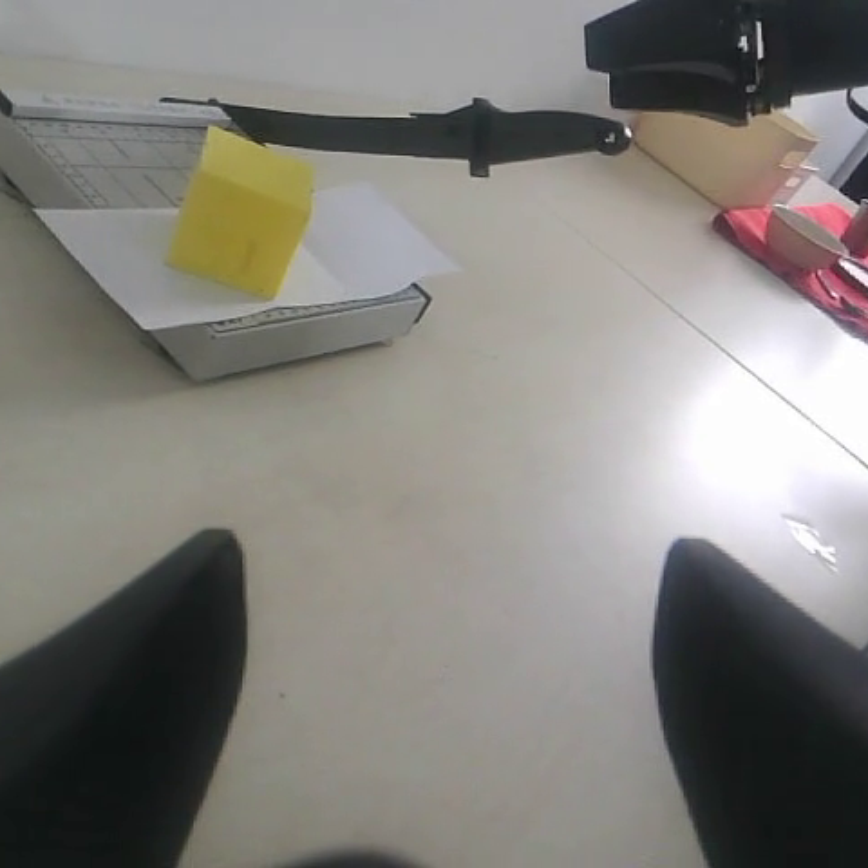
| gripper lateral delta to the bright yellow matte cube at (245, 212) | 10.4 cm to the left |
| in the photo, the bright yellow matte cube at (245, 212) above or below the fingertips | above |
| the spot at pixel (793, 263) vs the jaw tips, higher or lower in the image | higher |
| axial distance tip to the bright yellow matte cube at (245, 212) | 35.7 cm |
